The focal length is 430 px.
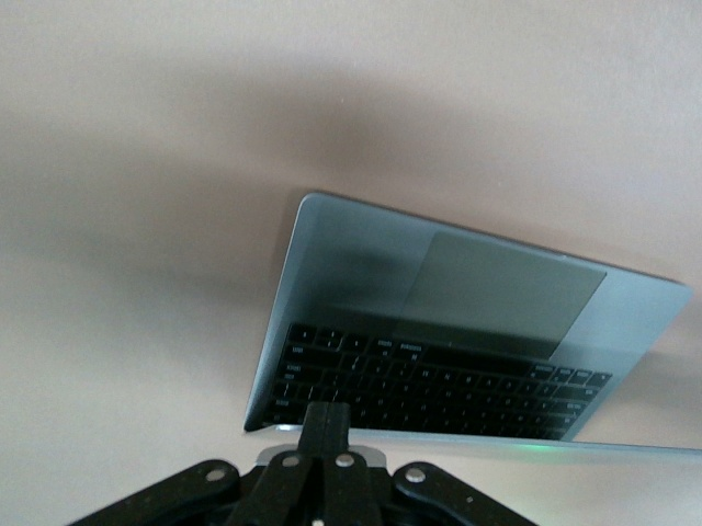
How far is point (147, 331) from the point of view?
11.10 inches

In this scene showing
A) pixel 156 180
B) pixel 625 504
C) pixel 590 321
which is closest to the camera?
pixel 156 180

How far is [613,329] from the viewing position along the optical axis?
0.331 meters

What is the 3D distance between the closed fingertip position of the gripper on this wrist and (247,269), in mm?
132

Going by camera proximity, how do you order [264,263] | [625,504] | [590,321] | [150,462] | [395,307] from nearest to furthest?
[264,263]
[395,307]
[590,321]
[150,462]
[625,504]

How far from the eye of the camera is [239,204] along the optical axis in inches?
9.64

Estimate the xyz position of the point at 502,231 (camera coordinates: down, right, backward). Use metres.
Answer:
(-0.024, 0.097, -0.277)

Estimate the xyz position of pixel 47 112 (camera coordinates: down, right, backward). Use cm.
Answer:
(-7.7, -15.1, -20.8)

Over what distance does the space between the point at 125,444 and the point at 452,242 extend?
29.6 centimetres

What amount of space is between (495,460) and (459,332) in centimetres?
18.1

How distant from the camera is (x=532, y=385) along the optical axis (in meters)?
0.351

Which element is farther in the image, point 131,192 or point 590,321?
point 590,321

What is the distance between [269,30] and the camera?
0.201 m

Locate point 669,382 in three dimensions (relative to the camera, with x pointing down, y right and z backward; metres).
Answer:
(0.104, 0.284, -0.380)

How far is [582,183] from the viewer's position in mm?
265

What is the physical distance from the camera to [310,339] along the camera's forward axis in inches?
11.57

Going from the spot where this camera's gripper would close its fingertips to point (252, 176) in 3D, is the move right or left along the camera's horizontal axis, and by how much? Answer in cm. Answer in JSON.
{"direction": "left", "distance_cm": 4.6}

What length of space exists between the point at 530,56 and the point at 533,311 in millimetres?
172

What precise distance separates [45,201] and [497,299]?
284 millimetres

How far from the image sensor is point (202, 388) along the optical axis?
0.314m

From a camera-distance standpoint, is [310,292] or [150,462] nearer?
[310,292]

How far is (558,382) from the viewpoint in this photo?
35.5cm

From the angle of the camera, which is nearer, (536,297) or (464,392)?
(536,297)

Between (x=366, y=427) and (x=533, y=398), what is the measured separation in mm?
144

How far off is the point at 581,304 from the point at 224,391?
0.898ft

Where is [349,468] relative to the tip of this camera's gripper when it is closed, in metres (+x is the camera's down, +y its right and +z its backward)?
(-0.008, 0.009, 0.050)

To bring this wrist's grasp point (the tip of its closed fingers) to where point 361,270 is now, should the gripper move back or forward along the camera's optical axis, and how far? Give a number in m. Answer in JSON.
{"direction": "forward", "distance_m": 0.107}
